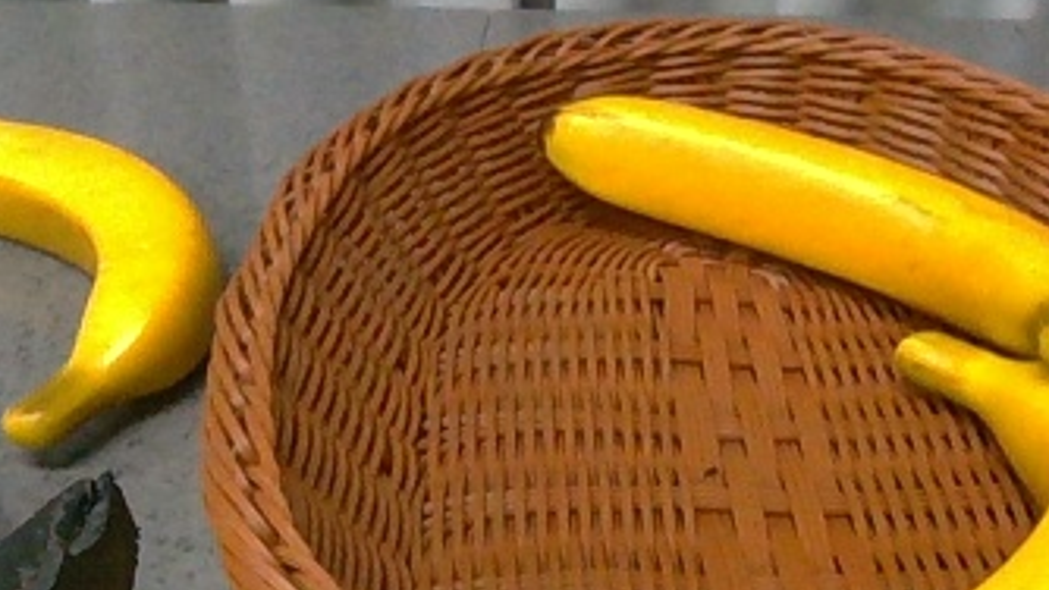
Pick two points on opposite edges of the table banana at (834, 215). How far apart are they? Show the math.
Real span ≈ 3.9 cm
Opposite edges: (815, 267), (860, 149)
Span in the image = sqrt((860 - 815)^2 + (267 - 149)^2) = 126 px
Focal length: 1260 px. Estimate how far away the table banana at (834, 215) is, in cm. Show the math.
Distance = focal length * real span / span in the image = 1260 * 3.9 / 126 = 39.0 cm
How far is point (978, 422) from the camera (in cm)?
34.4
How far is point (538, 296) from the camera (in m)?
0.398
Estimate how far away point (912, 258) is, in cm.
36.6
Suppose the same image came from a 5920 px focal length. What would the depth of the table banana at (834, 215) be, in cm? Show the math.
Distance = focal length * real span / span in the image = 5920 * 3.9 / 126 = 183.2 cm
